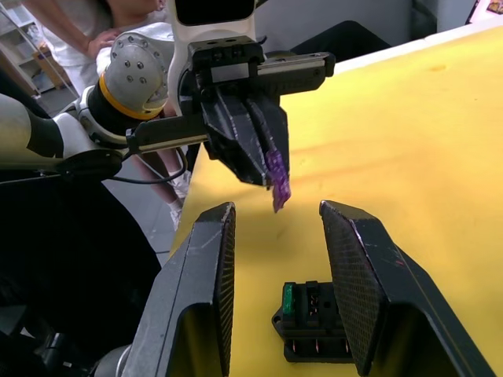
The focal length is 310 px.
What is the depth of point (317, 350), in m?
0.193
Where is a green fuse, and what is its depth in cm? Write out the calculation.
Position in the image: (288, 288)
Edges: (288, 283), (288, 315)
Apparent span = 315 − 283 = 32 px
Actual span ≈ 2.1 cm
Depth = focal length × actual span / apparent span = 310 × 2.1 / 32 = 20.3 cm
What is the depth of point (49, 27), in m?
0.871
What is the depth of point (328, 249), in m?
0.100
